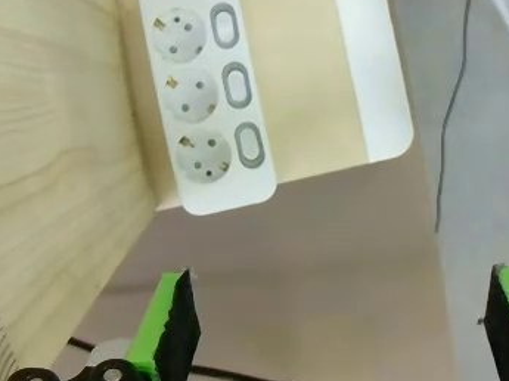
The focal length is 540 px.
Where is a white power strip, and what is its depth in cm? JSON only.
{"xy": [191, 12], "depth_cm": 35.4}
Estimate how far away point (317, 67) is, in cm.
40.7
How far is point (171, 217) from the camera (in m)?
0.447
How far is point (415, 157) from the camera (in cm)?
47.7
